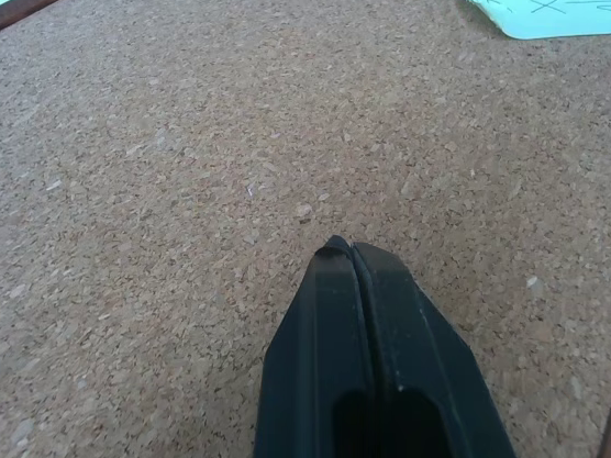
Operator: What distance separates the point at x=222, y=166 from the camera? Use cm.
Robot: I'd estimate 13.2 cm.
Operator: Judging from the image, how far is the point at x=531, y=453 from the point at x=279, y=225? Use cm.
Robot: Best guess: 7.5 cm.
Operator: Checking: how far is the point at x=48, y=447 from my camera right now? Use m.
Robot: About 0.090 m from the camera.
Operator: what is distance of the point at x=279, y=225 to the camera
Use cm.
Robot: Approximately 11.7 cm.
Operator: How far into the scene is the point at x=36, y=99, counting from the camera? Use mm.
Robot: It's 164 mm away.
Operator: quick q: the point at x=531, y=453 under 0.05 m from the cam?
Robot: No
